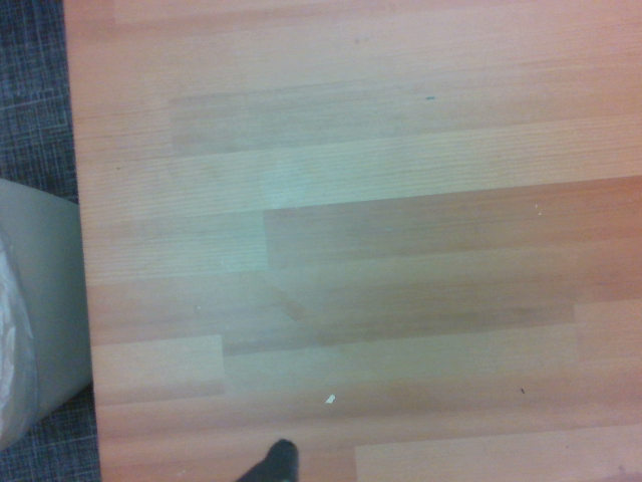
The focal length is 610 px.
How far is point [609, 153] away from point [155, 80]? Give it in cm. Round it.
Just about 31cm.
Depth to point [630, 257], please. Give it in cm. Round it.
The depth is 41cm.
70cm: is point [439, 230] farther than that from the camera?
No
What depth does the camera see point [198, 364] at? Give it in cm. Round it.
That's 41cm.
Tell me how far into the scene point [195, 179] sits, measured from the camera. Give it in cm. Round it.
Roughly 42cm.
